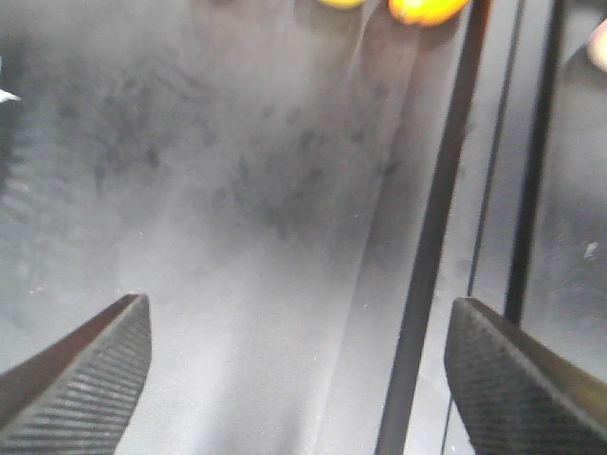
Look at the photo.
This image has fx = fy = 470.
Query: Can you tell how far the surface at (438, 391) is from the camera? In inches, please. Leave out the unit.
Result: 13
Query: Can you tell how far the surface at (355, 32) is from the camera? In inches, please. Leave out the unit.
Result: 20
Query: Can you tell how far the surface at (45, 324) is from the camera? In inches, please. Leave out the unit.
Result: 15
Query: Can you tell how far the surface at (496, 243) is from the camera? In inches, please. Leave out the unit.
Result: 14
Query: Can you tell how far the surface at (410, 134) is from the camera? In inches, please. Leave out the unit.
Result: 18
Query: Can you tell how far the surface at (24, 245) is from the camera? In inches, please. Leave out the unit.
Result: 16
